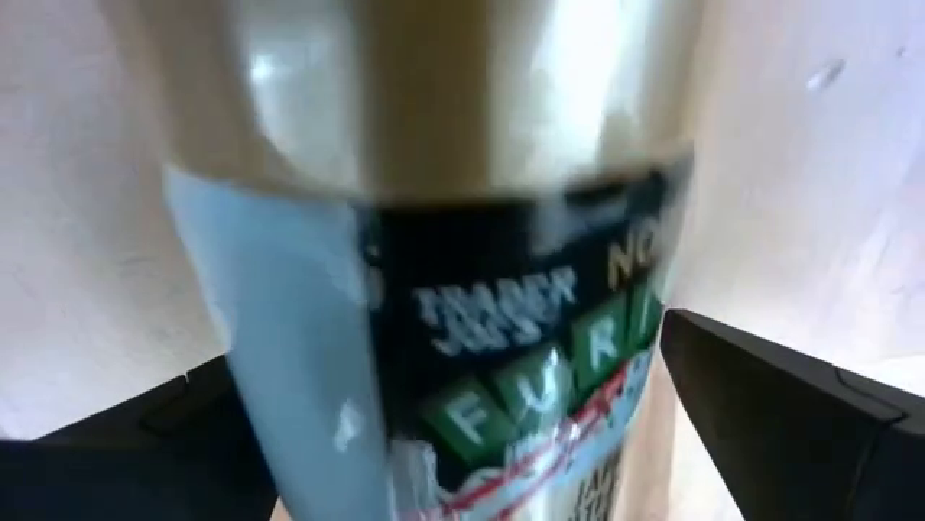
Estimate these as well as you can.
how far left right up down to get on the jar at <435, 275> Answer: To aim the arm at the jar at <435, 275>, jog it 1.3 centimeters to the left and 3.5 centimeters up.
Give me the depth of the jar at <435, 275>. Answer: The distance from the camera to the jar at <435, 275> comes out to 5.4 centimeters.
